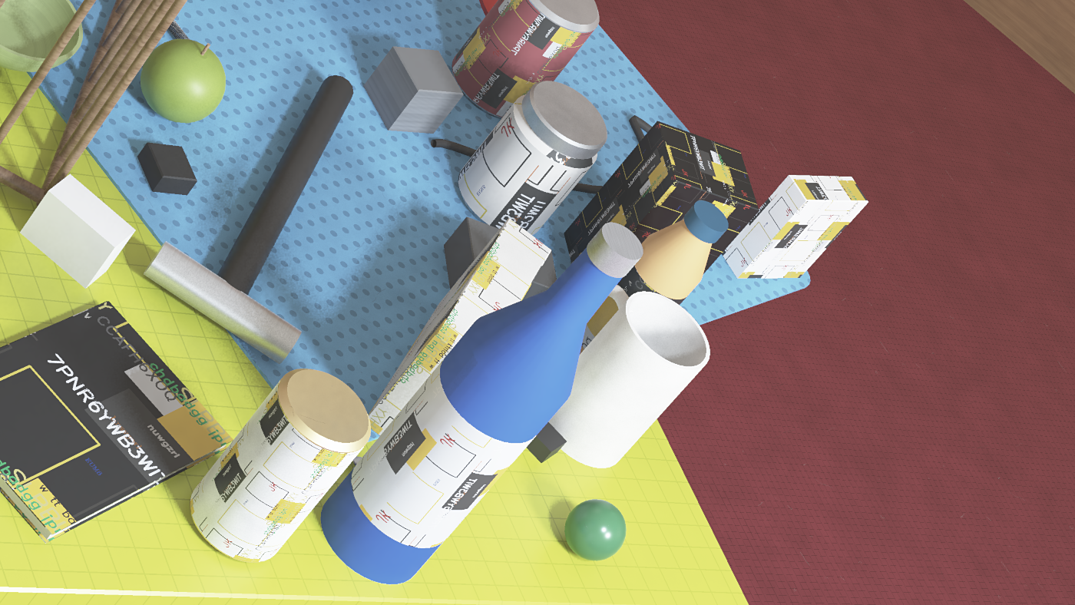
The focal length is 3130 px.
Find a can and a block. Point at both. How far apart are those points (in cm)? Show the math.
Can: at (520, 49), depth ~ 244.1 cm
Block: at (413, 90), depth ~ 236.8 cm
Difference in the image plane ~ 8.9 cm
Depth difference = 244.1 - 236.8 = 7.3 cm
Distance = sqrt(difference in the image plane**2 + depth difference**2) = sqrt(8.9**2 + 7.3**2) = 11.5 cm
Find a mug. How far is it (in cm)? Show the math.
Position in the image: (629, 376)
Opposite edges: (590, 466), (671, 300)
Apparent size = sqrt((671 - 590)**2 + (466 - 300)**2) = 185 px
True size ~ 13.3 cm
Depth = focal length * true size / apparent size = 3130 * 13.3 / 185 = 225.0 cm
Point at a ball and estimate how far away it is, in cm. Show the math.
Position in the image: (595, 530)
Opposite edges: (574, 508), (617, 551)
Apparent size = sqrt((617 - 574)**2 + (551 - 508)**2) = 61 px
True size ~ 4.2 cm
Depth = focal length * true size / apparent size = 3130 * 4.2 / 61 = 215.5 cm
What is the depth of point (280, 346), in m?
2.112
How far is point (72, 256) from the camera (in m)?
2.065
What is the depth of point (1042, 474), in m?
3.940
